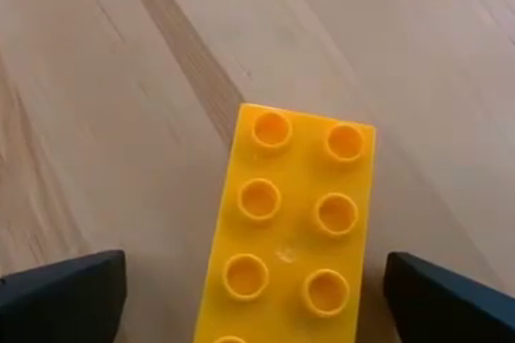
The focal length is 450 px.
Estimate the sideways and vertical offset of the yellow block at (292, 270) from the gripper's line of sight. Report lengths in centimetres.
Right by 0.5 centimeters, then up by 1.4 centimeters.
